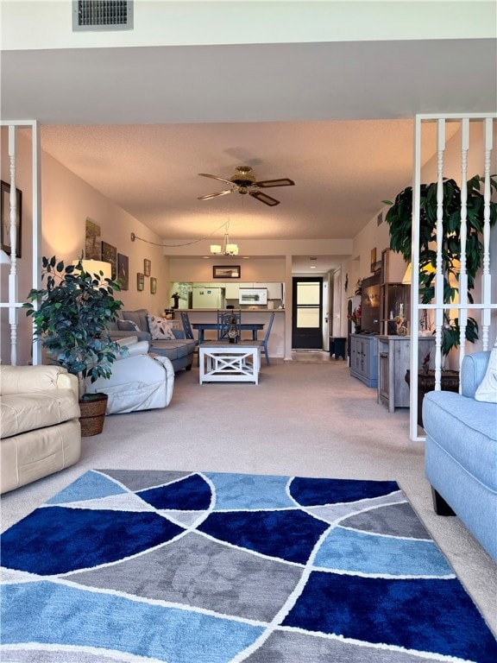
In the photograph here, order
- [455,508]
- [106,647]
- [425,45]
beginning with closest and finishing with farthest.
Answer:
1. [106,647]
2. [455,508]
3. [425,45]

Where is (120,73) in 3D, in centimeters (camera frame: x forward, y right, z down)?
(253, -77, -155)

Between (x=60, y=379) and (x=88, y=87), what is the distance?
185 cm

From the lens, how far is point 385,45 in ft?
7.32

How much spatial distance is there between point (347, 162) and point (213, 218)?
3.22 m

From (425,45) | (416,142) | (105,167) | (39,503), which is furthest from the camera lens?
(105,167)

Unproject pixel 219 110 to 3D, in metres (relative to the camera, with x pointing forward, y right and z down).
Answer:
(3.00, -0.21, -1.57)

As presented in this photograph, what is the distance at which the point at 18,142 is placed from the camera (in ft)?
13.5

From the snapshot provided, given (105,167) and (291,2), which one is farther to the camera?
(105,167)

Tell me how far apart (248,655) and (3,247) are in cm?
391

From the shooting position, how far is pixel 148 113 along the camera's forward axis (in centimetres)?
303

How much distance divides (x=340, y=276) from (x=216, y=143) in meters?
7.16

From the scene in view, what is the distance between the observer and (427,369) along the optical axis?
140 inches

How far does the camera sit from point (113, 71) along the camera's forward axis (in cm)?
250

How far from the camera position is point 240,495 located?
1982 mm

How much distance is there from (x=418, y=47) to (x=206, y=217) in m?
5.54

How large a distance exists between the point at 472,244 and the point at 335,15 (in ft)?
5.95

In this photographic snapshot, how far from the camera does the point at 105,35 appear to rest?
7.48 feet

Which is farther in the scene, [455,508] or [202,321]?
[202,321]

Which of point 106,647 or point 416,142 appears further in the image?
point 416,142

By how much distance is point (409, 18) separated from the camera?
2.18 m

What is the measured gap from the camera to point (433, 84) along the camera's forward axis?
8.52ft

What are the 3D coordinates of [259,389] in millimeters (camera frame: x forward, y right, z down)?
(5152, 132, 713)
